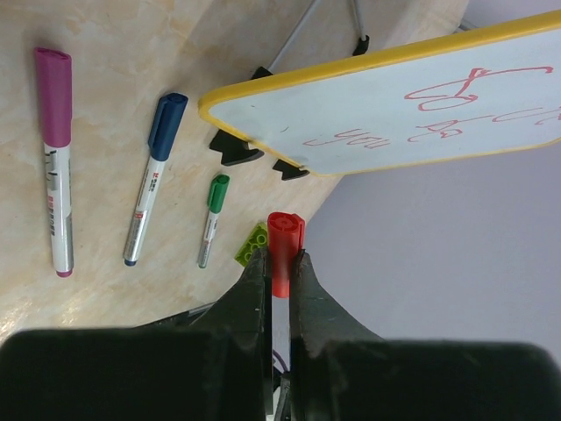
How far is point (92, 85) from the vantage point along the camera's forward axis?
16.8 cm

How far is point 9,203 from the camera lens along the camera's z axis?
0.17 metres

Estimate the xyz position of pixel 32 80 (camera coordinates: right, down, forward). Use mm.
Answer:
(-96, -50, 145)

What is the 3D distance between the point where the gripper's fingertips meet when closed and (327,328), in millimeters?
72

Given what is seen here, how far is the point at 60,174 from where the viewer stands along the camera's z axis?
173 mm

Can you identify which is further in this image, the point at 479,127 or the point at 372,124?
the point at 479,127

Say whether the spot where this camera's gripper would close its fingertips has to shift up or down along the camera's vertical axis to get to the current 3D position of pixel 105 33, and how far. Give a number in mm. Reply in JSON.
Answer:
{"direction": "up", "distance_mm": 94}

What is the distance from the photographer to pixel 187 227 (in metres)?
0.34

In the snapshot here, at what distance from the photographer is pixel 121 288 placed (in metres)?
0.32

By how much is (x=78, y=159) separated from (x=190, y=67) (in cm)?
7.8

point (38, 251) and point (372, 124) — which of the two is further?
point (372, 124)

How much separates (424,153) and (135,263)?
0.31 meters

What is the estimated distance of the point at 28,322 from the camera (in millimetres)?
242

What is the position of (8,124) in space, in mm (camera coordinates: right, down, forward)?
(-108, -34, 148)

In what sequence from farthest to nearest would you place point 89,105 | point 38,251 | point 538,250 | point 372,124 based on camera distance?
1. point 538,250
2. point 372,124
3. point 38,251
4. point 89,105

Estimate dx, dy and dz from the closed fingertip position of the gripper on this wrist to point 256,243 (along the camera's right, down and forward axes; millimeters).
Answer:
(-34, 26, 378)

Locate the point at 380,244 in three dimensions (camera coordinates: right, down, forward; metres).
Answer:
(0.223, 0.075, 0.842)

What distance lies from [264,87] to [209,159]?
127 millimetres

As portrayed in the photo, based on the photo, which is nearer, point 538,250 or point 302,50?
point 302,50

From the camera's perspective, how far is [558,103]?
0.865 feet

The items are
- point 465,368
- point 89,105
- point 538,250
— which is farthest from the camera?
point 538,250

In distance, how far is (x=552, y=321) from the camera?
74.4 centimetres

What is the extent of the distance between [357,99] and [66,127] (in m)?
0.15

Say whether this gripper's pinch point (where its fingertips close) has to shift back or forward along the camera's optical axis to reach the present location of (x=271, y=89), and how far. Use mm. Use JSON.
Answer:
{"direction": "forward", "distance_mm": 35}

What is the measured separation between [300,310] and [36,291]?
8.27 inches

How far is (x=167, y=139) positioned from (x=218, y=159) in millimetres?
90

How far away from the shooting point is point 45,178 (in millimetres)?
180
